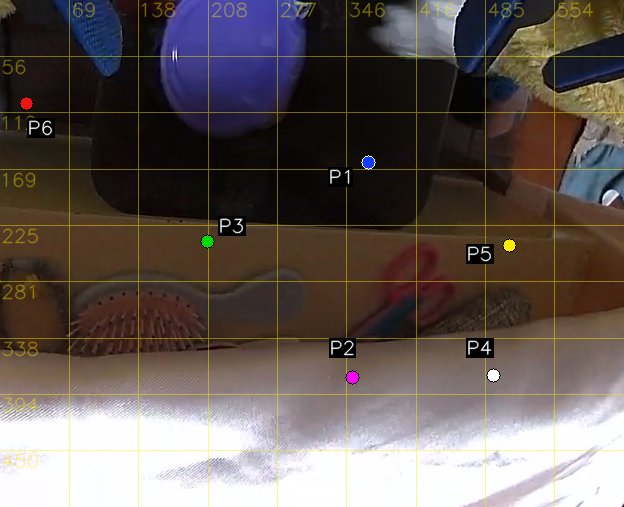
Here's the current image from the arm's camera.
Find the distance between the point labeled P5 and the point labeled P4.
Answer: 21.3 cm
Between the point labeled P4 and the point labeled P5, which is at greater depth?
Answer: the point labeled P5
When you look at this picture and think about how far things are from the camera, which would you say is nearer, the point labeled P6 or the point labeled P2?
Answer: the point labeled P2
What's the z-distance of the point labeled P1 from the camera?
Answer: 25.6 cm
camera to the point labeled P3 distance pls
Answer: 23.6 cm
